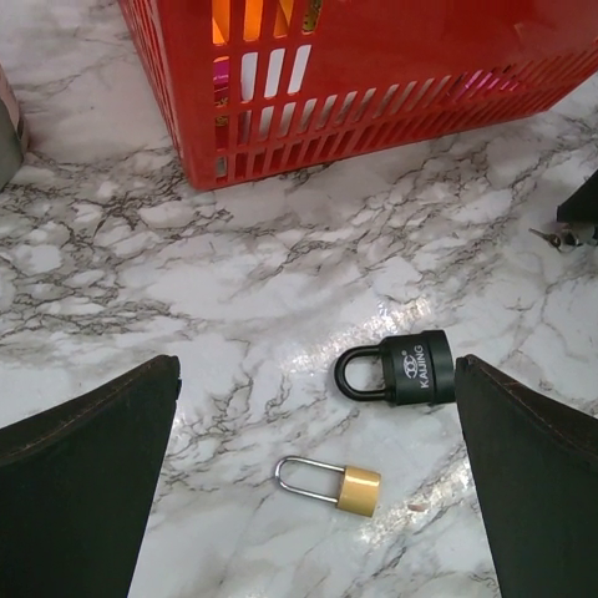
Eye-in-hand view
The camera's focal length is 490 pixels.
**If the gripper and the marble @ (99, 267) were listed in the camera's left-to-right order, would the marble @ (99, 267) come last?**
no

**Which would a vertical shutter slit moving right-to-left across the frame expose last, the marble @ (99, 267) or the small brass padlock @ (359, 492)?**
the marble

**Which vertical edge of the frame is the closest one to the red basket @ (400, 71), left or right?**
right

